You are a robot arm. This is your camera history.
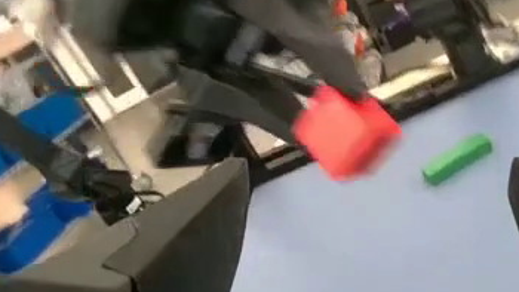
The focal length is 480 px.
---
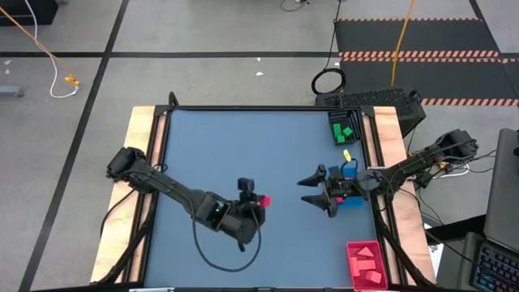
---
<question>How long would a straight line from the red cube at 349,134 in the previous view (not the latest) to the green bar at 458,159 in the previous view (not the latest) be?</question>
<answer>29.5 centimetres</answer>
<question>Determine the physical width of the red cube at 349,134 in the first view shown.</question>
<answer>4.6 centimetres</answer>
